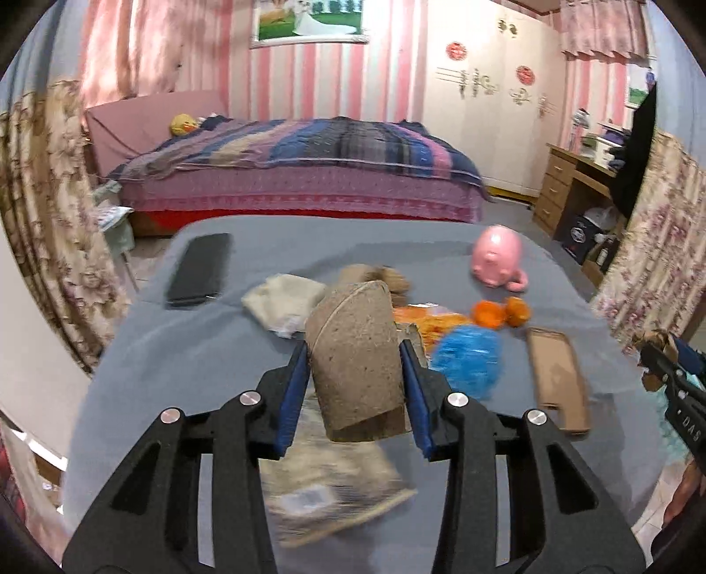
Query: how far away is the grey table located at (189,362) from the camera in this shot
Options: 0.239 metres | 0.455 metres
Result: 0.239 metres
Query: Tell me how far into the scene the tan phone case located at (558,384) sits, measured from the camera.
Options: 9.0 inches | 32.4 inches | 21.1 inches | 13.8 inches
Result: 9.0 inches
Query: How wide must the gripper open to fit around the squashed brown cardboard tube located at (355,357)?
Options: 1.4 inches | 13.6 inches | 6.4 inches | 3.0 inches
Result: 1.4 inches
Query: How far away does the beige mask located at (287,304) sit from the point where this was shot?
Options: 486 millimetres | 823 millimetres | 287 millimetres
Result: 287 millimetres
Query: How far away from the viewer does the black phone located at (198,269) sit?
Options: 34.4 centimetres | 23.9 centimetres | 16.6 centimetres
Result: 34.4 centimetres
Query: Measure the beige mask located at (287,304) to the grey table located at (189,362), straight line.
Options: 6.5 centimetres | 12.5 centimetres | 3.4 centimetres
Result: 12.5 centimetres
